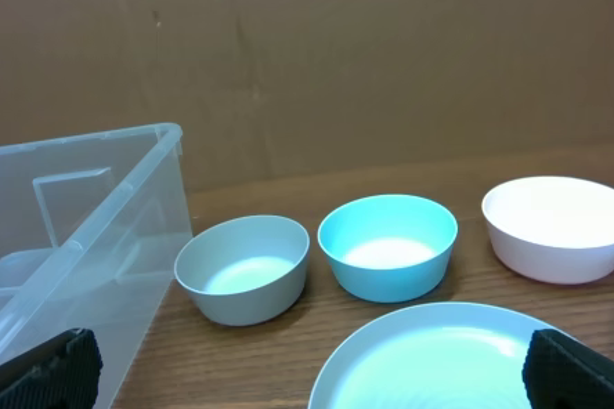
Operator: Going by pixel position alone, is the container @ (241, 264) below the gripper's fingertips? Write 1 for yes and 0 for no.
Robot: 0
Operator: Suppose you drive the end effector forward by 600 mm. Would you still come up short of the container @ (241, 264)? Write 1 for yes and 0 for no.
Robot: 0
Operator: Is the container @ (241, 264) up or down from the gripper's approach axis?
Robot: down
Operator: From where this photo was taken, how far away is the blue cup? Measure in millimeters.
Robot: 440 mm
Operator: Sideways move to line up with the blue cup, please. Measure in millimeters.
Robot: 78 mm to the right
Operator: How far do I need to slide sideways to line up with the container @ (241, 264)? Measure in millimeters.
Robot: 66 mm to the left
